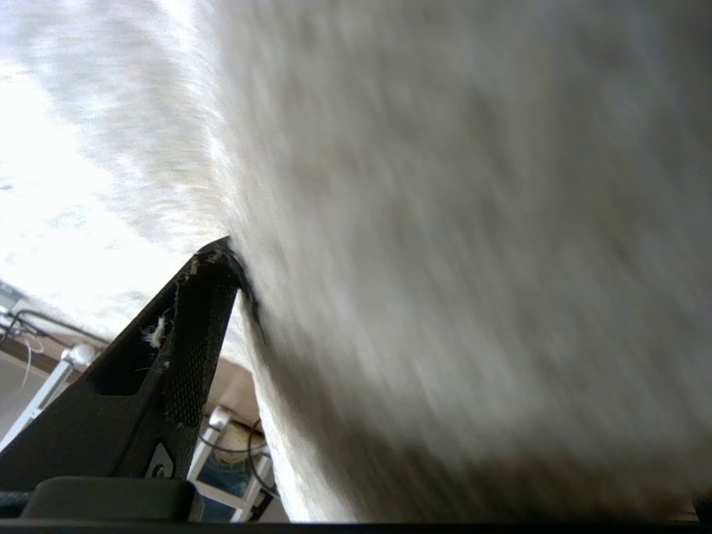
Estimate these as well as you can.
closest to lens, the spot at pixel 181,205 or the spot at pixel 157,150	The spot at pixel 157,150.
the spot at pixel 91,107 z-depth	0.21 metres.
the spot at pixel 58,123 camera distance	0.23 metres.
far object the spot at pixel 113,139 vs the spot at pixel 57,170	The spot at pixel 57,170.
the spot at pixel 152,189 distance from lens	0.26 metres.
